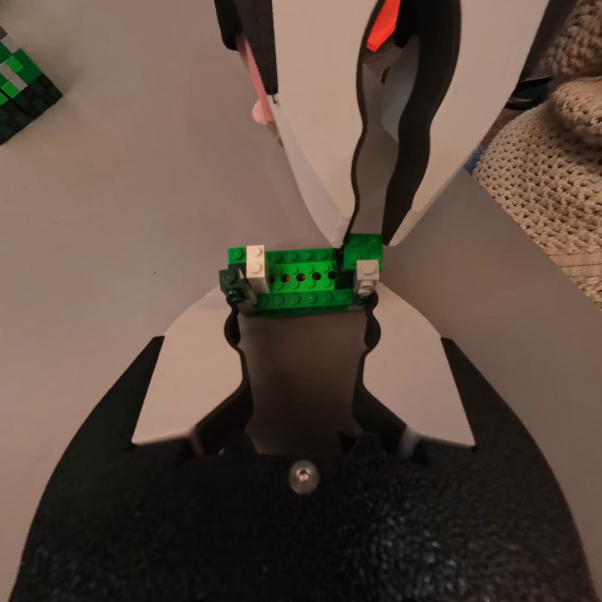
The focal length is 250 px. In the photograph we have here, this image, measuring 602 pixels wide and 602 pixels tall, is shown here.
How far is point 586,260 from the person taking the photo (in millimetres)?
164

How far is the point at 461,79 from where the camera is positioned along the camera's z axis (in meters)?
0.068

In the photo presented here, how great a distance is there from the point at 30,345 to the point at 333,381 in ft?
0.591

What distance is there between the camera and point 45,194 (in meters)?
0.186

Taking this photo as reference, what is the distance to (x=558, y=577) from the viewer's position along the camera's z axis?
0.135 feet

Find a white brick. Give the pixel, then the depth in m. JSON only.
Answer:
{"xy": [257, 268], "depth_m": 0.108}

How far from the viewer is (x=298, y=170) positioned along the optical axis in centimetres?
8.2

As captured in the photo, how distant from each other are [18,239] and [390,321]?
0.248 m

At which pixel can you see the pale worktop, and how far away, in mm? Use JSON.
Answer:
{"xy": [114, 211], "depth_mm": 177}

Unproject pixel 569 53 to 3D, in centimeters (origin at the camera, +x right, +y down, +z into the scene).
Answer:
(23.6, -21.8, 22.2)

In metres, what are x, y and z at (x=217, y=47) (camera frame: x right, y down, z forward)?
(-0.074, -0.226, 0.226)

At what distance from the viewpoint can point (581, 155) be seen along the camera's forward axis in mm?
181

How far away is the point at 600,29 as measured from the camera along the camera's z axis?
0.640 feet

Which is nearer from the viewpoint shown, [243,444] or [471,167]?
[243,444]

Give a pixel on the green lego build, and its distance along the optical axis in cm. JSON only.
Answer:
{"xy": [294, 280], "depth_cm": 12.7}

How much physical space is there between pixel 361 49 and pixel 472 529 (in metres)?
0.105

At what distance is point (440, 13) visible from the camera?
6.5 centimetres

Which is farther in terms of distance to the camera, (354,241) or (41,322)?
(41,322)

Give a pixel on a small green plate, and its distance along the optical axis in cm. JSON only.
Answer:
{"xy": [363, 249], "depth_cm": 10.6}

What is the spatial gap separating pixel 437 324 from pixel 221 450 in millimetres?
124

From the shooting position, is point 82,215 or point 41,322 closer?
point 41,322
